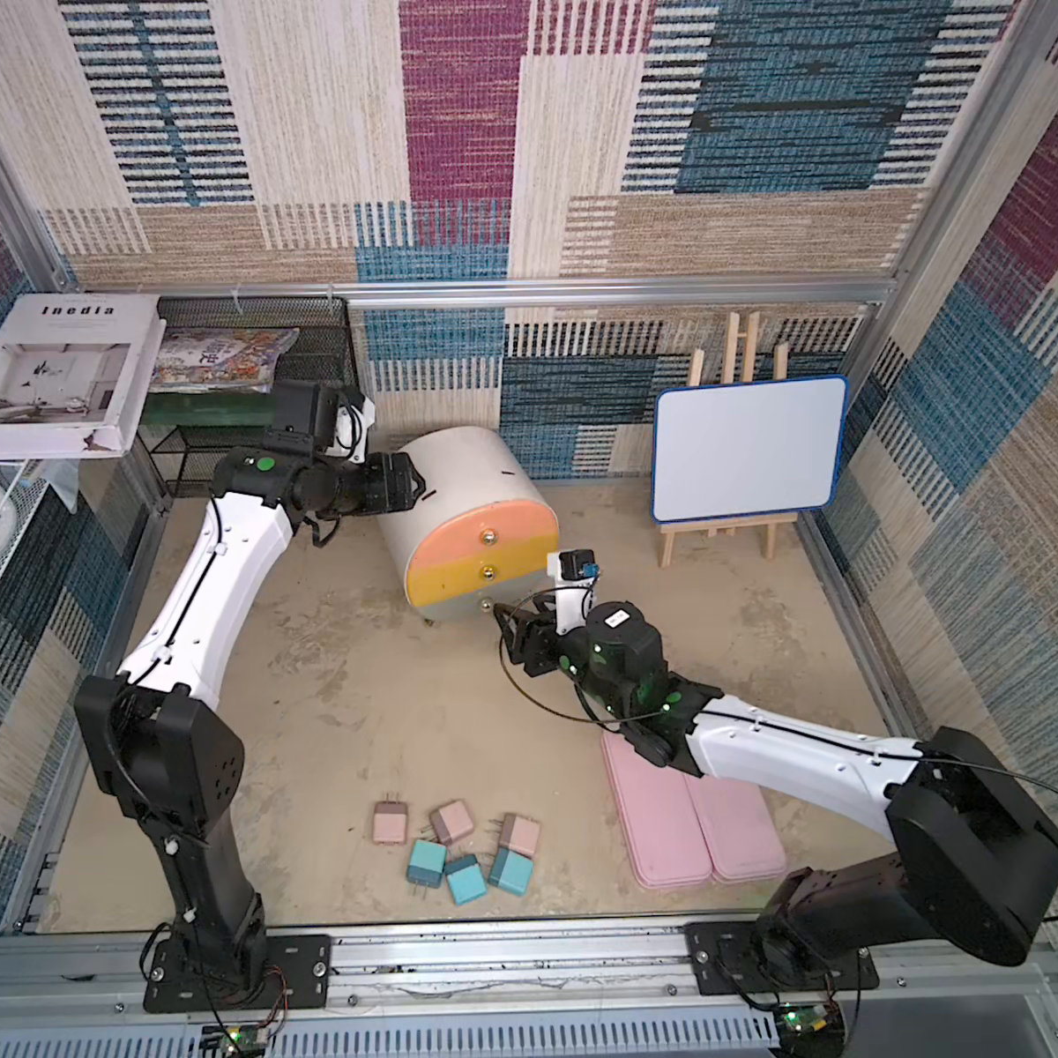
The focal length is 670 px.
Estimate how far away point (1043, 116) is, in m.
0.743
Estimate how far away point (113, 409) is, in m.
0.727
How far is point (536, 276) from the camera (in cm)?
96.5
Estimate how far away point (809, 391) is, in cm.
102.5
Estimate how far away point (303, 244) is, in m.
0.913
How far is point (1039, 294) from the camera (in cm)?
74.7
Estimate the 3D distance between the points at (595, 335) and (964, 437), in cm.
51.2
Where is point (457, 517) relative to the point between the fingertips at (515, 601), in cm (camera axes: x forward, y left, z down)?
1.7, 7.3, -10.6
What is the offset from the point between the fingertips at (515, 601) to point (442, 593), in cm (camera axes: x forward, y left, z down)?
10.3, 9.3, -0.3
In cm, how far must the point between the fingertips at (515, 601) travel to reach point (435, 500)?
17.2
